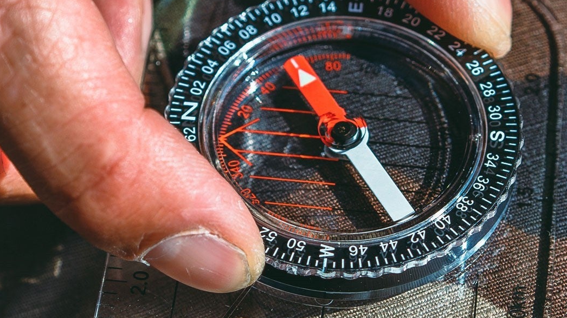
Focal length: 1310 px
[request] What's farther from the viewpoint: pixel (301,56) or pixel (194,223)?
[reply] pixel (301,56)
[request] The compass dial at (352,138) — depth, in cm?
[reply] 18.2
[request] Along the viewing direction, how far away is the red compass needle at (347,139), in cm?
[reply] 18.2
[request] Estimate the distance between the camera and pixel (511,248). (Unit: cm)
[reply] 17.8
